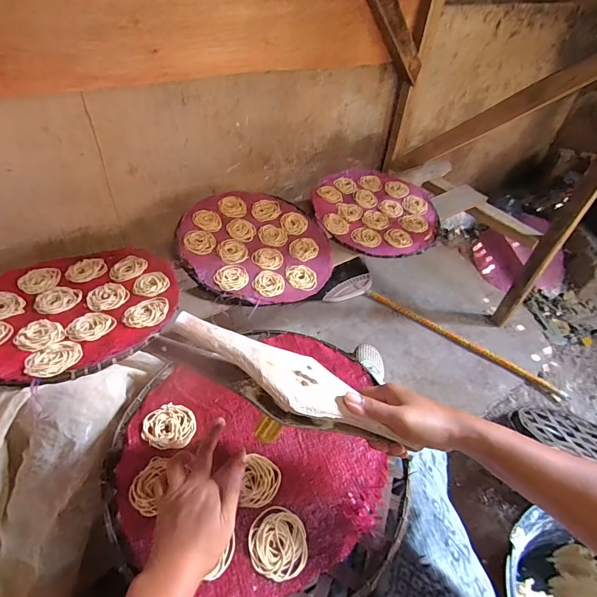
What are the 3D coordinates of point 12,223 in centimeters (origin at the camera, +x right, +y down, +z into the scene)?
(-69.2, -18.3, 86.8)

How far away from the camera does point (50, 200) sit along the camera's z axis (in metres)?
0.874

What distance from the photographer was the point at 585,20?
4.272 ft

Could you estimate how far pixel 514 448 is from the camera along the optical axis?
0.346 meters

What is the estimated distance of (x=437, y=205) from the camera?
3.831 feet

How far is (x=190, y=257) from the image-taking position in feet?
2.564

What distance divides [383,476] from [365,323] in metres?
0.728

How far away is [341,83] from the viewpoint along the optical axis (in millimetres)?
1056

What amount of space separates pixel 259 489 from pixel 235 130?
90.3 cm

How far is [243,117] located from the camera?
3.226ft

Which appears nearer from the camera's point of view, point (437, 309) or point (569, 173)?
point (437, 309)

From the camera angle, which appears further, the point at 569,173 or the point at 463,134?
the point at 569,173

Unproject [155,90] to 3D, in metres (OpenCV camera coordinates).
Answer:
(-0.333, -0.485, 0.835)

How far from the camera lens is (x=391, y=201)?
1023mm

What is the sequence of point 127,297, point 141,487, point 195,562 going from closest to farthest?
point 195,562, point 141,487, point 127,297

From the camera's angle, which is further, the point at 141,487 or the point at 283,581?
the point at 141,487

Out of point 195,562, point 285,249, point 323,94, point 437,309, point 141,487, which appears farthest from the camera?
point 437,309

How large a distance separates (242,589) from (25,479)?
0.375 metres

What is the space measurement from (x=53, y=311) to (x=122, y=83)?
487 millimetres

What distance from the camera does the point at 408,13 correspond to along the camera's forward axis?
40.16 inches

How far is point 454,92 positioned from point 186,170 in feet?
3.304

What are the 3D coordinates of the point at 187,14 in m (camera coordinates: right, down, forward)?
(-0.218, -0.558, 0.704)

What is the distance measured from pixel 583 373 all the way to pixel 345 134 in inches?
41.68
